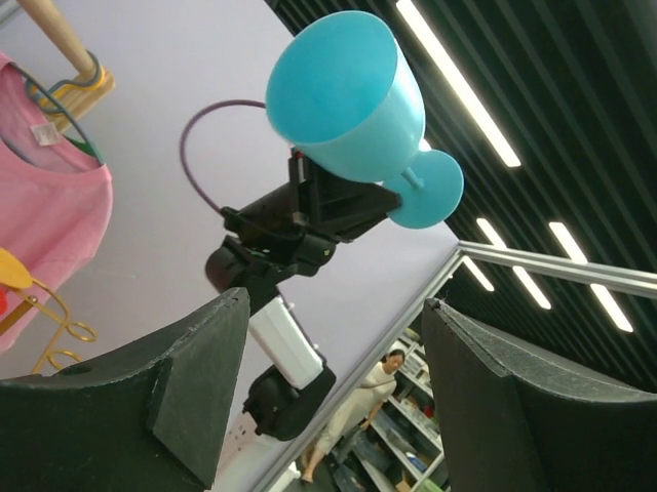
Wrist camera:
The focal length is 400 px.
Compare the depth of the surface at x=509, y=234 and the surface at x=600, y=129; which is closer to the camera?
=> surface at x=600, y=129
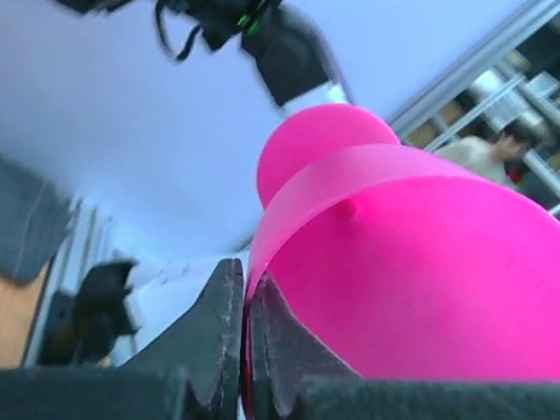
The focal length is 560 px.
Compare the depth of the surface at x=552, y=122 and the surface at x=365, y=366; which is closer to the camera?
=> surface at x=365, y=366
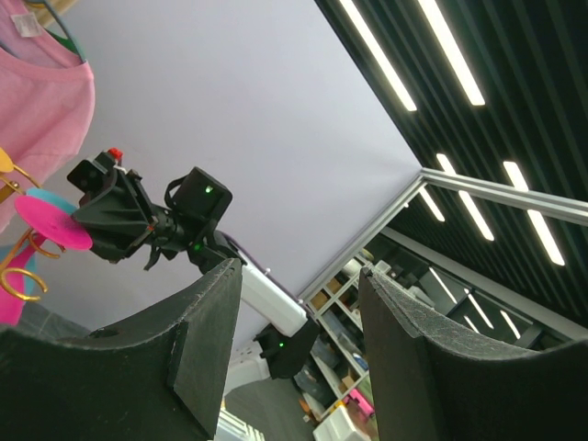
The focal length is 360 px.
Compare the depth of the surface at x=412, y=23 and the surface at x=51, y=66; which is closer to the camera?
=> surface at x=51, y=66
